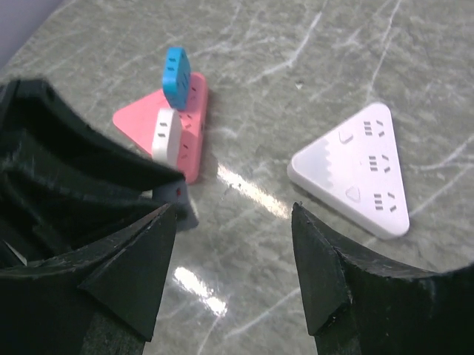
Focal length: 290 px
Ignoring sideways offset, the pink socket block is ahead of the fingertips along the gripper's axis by 21.5 centimetres.
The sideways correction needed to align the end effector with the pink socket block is 13.5 centimetres to the left.
